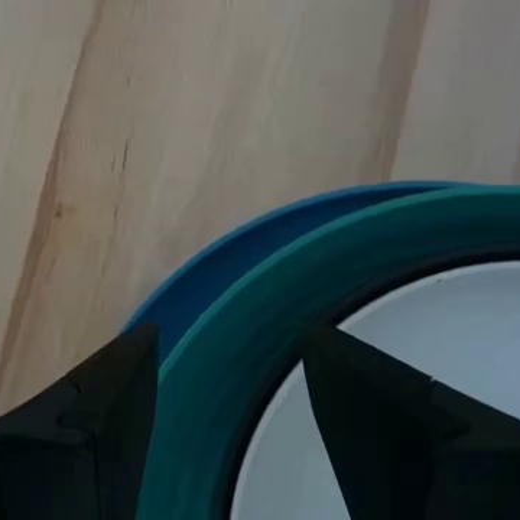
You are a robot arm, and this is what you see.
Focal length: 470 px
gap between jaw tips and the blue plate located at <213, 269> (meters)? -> 0.064
